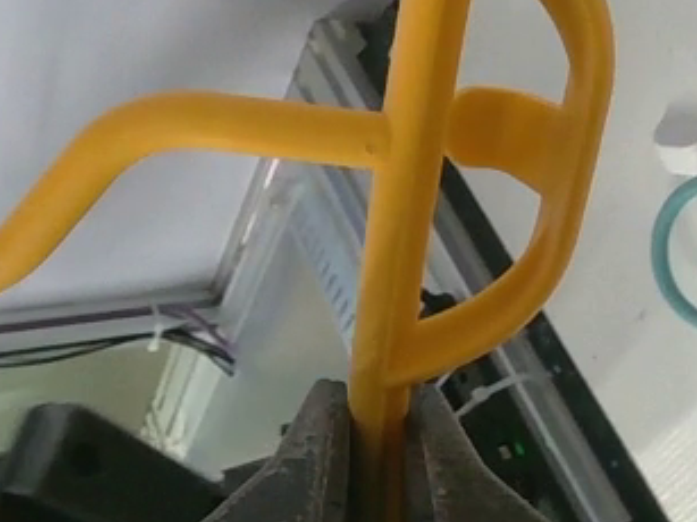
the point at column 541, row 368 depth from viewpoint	48.8 cm
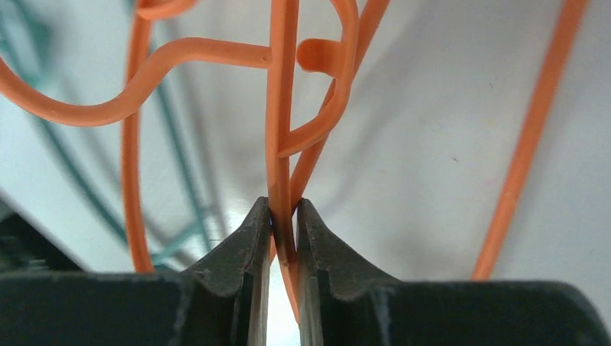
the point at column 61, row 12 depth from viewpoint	19.6 cm
